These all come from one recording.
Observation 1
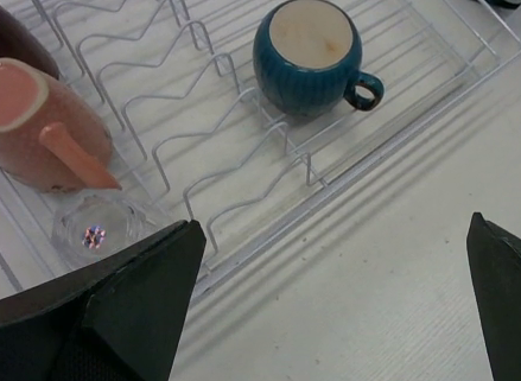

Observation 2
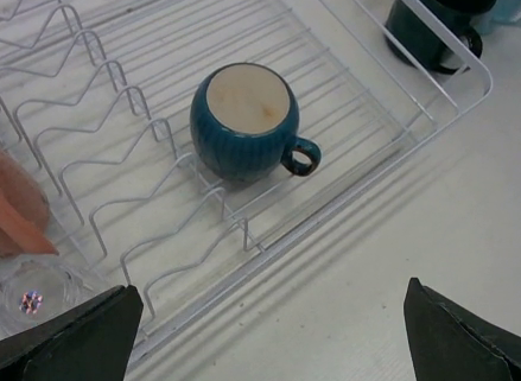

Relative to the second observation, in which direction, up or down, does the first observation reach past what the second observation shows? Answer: down
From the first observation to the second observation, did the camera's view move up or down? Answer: up
